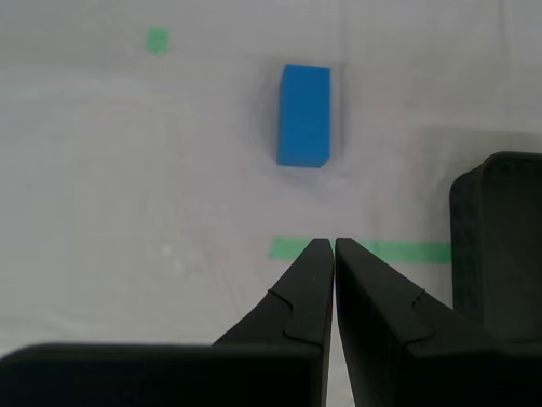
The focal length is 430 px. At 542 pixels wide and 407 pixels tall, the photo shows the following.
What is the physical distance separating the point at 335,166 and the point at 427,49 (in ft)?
0.499

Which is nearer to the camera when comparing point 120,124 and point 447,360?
point 447,360

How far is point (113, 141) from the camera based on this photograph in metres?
0.360

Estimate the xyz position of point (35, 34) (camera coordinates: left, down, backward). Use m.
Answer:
(0.205, -0.148, -0.370)

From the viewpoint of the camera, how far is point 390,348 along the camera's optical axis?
0.205 feet

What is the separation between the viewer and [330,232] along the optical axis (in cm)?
35.9

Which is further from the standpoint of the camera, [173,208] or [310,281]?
[173,208]

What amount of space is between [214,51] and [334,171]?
0.152 metres

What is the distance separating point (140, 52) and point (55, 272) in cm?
19.8

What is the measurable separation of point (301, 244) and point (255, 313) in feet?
0.958

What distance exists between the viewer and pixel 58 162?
1.165ft

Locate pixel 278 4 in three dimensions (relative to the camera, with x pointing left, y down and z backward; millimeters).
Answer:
(-7, -187, -390)

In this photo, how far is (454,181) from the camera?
0.381 meters

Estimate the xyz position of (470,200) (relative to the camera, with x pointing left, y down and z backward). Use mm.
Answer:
(-167, -3, -347)

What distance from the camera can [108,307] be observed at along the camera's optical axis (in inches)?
13.36

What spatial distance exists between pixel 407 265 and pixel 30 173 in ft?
1.065

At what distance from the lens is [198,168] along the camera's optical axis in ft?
1.184

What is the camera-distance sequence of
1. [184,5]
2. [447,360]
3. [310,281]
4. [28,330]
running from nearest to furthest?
1. [447,360]
2. [310,281]
3. [28,330]
4. [184,5]

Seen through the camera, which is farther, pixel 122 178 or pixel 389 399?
pixel 122 178

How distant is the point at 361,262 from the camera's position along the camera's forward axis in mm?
88

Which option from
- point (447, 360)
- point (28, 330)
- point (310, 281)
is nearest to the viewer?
point (447, 360)

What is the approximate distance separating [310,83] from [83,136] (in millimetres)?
194

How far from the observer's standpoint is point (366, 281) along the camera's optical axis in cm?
7.8
